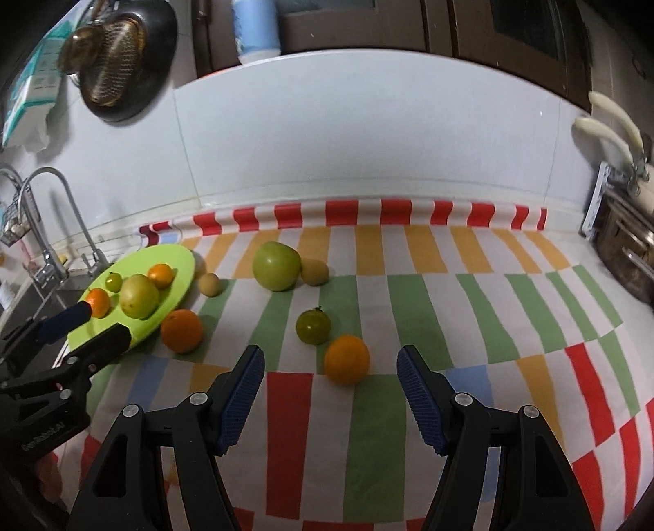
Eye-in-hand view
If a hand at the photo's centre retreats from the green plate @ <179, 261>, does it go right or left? right
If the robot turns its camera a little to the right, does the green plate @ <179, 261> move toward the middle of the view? no
